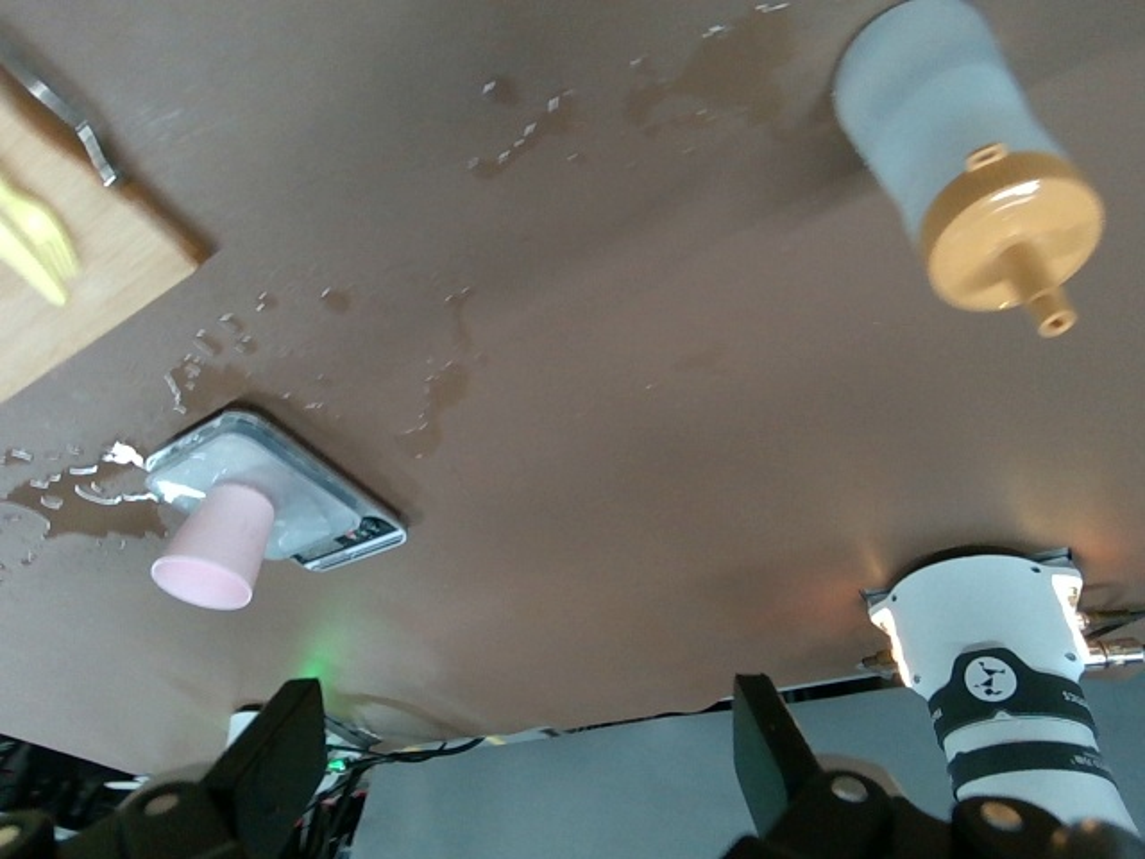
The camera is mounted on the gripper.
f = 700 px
Input: For a viewer looking at a mirror reflection of this photo, which item sits on the right-hand side, the bottle at (945, 127) or the cup at (217, 548)?
Output: the cup
Input: Which way would you flick the bottle at (945, 127), right or left from the camera's view, to widen its gap to the cup at (217, 548)?
Output: right
Input: Would an on-camera flash light the bottle at (945, 127) more strongly than the cup at (217, 548)?
Output: yes
